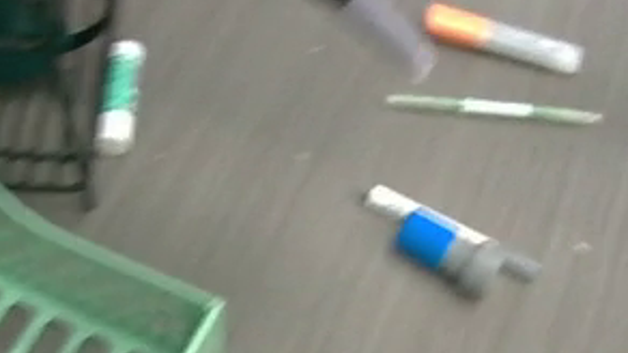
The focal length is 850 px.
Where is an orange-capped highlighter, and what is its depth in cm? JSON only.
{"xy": [454, 26], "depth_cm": 60.9}
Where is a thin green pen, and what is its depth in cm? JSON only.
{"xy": [446, 104], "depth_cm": 59.0}
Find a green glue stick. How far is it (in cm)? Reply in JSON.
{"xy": [117, 130], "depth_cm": 52.5}
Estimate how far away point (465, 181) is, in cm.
56.5
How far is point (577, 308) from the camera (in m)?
0.530
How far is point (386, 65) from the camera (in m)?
0.603
